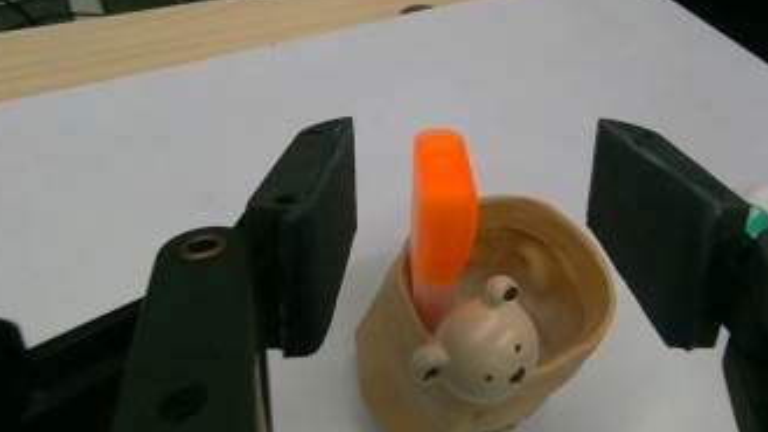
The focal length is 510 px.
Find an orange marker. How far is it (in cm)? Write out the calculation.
Pixel: (440, 213)
Edge pixels: (412, 228), (477, 231)
Apparent size = √((477 − 412)² + (231 − 228)²) = 65 px
Physical size ≈ 1.7 cm
Distance = focal length × physical size / apparent size = 510 × 1.7 / 65 = 13.3 cm
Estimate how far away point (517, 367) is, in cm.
12.7
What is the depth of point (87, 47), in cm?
34.6
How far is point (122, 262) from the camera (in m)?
0.228
